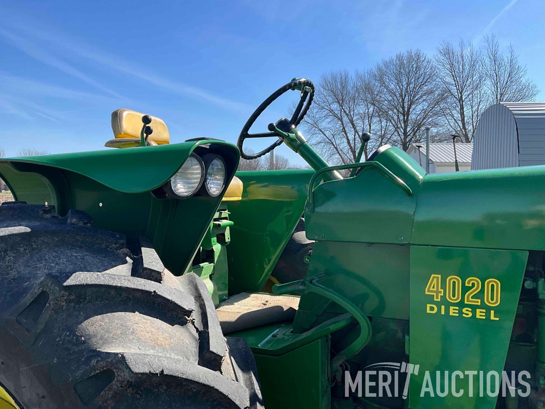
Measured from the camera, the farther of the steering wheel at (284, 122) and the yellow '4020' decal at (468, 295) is the steering wheel.
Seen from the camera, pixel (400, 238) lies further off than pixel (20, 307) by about 1.0ft.
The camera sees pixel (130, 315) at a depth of 4.6ft.
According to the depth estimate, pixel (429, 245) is 5.3ft from the camera.
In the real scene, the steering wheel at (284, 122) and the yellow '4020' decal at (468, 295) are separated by 3.0ft, point to point.
